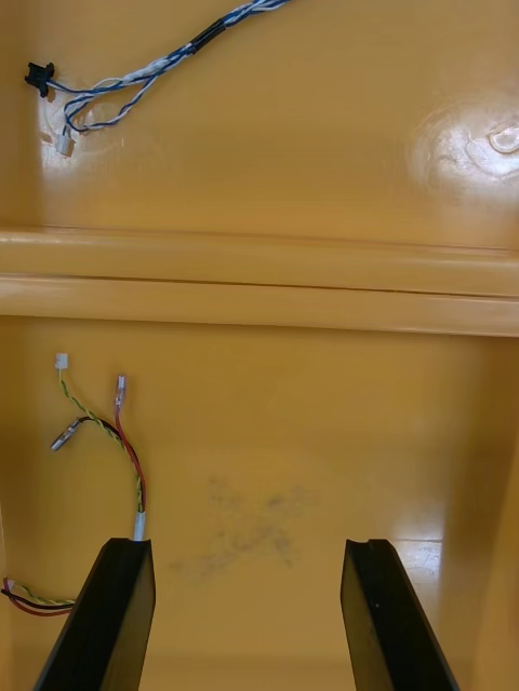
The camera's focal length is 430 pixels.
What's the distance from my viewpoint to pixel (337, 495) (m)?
0.250 metres
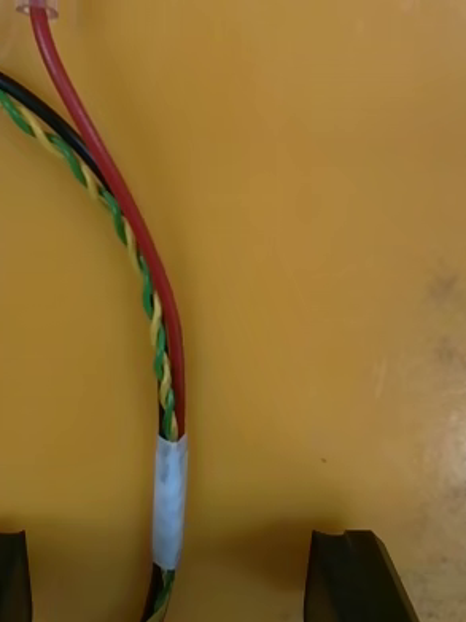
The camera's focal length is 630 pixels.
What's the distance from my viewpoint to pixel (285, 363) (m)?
0.097 metres
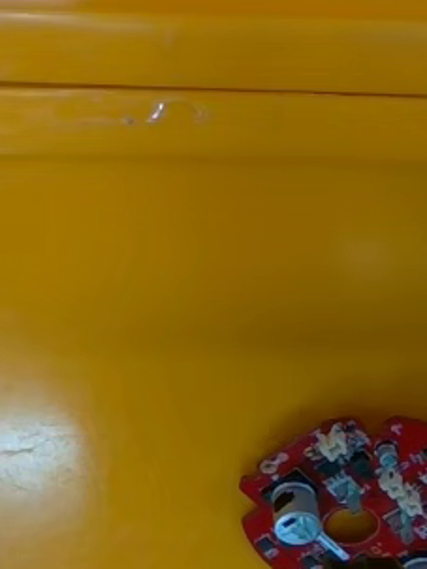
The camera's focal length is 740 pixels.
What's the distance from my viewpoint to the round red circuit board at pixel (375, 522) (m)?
0.280 metres
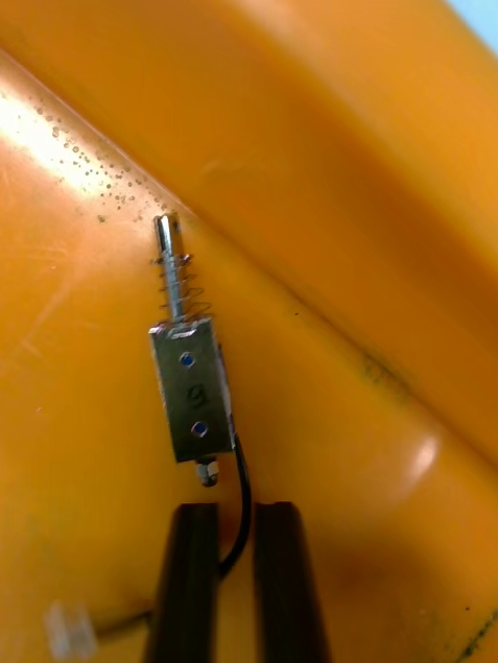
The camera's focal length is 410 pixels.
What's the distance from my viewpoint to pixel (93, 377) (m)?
0.100 metres
